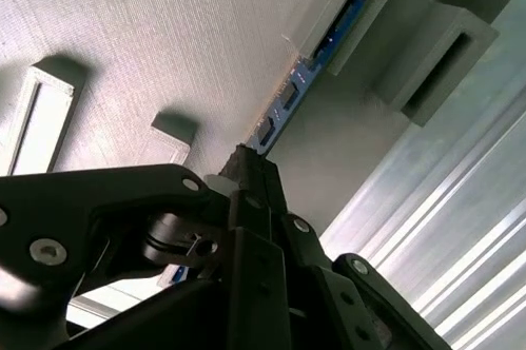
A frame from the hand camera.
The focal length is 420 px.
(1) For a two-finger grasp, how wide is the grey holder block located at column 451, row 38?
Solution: 22 millimeters.
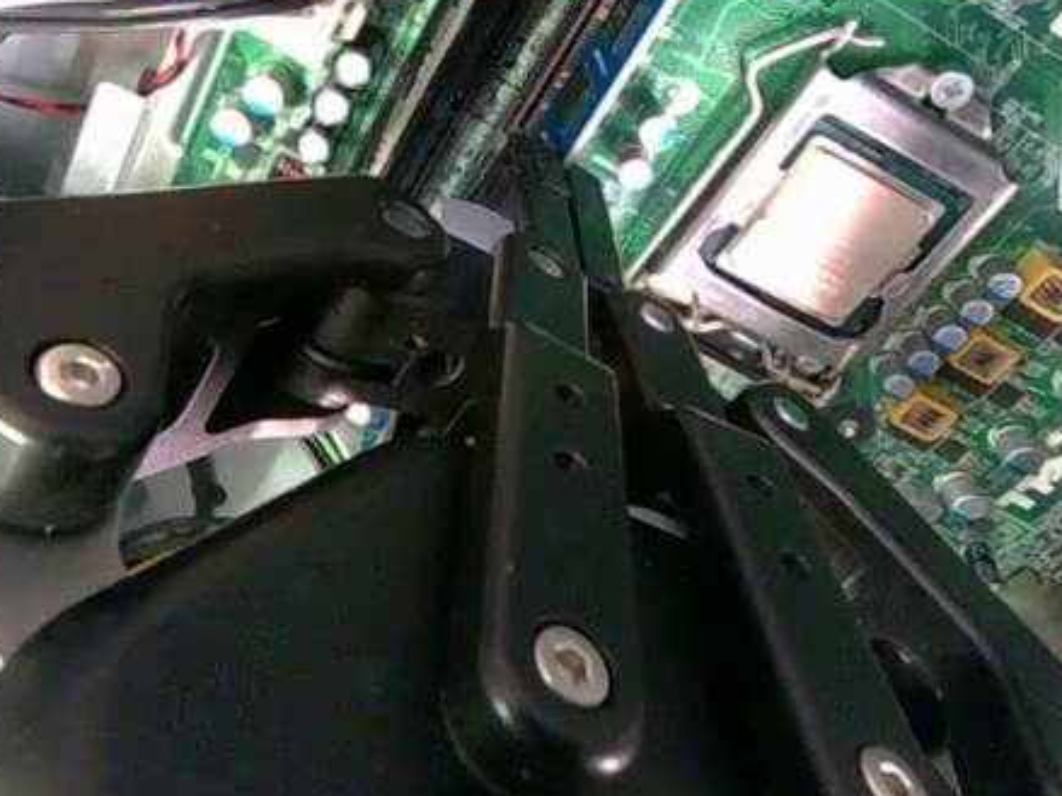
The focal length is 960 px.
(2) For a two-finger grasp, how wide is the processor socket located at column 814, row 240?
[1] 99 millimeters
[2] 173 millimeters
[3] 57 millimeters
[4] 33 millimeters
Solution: [3] 57 millimeters
